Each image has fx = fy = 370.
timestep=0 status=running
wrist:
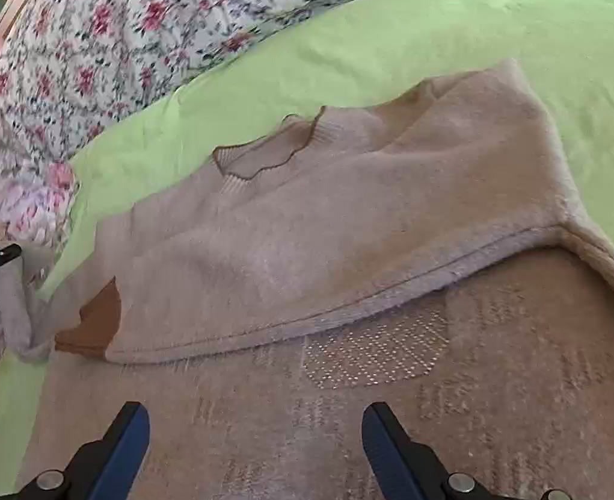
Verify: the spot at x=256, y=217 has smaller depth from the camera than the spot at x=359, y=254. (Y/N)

N

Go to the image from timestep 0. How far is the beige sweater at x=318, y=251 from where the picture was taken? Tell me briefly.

It's about 0.240 meters away.

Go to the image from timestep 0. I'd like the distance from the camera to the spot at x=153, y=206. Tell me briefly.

About 0.433 meters.

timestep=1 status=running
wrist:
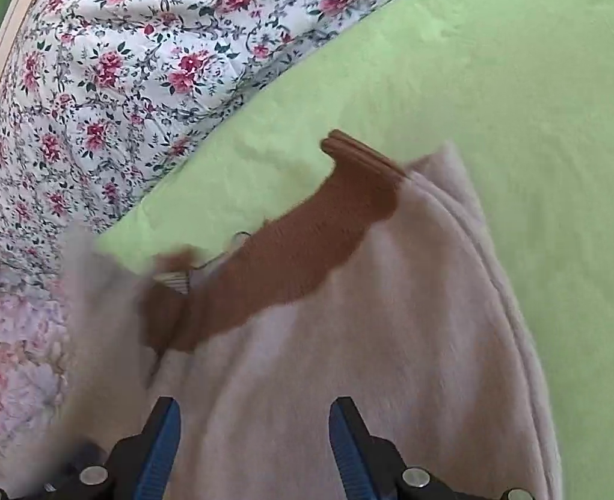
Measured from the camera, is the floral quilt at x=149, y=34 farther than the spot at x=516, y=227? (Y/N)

Y

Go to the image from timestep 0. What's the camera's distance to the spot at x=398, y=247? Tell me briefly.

It's roughly 0.202 meters from the lens.

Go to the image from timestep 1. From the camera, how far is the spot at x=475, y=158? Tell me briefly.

0.225 meters, roughly.

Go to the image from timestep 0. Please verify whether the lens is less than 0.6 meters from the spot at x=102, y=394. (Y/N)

Y

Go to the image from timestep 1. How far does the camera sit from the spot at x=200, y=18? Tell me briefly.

Maybe 0.332 meters.

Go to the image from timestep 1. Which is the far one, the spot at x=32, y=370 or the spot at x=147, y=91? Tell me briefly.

The spot at x=32, y=370 is deeper.

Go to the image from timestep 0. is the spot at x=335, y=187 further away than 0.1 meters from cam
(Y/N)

Y

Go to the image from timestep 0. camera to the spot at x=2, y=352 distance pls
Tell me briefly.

The spot at x=2, y=352 sits about 0.456 meters away.

